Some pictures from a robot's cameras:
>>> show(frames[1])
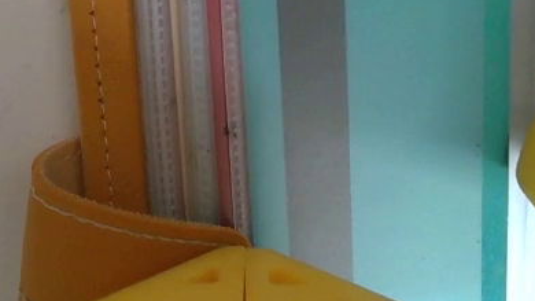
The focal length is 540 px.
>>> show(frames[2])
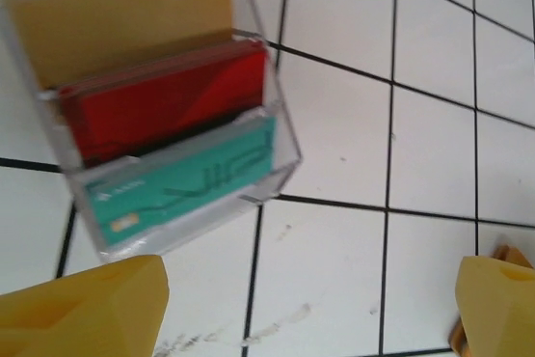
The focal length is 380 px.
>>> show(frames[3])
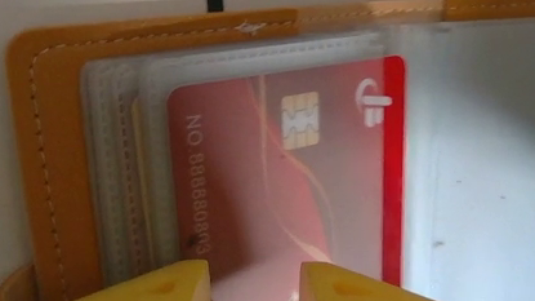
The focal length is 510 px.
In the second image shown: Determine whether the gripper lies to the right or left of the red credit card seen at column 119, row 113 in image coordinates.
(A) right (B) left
(A)
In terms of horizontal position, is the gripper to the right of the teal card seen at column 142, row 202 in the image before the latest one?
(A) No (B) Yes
(B)
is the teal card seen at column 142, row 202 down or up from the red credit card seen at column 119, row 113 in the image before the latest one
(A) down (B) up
(A)
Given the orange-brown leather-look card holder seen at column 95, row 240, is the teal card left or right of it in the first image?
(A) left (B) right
(B)
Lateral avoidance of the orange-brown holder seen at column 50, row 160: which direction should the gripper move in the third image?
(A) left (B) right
(B)
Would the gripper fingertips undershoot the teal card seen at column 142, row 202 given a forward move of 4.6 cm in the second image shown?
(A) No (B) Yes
(B)
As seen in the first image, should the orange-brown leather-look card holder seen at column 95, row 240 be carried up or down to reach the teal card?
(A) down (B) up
(B)
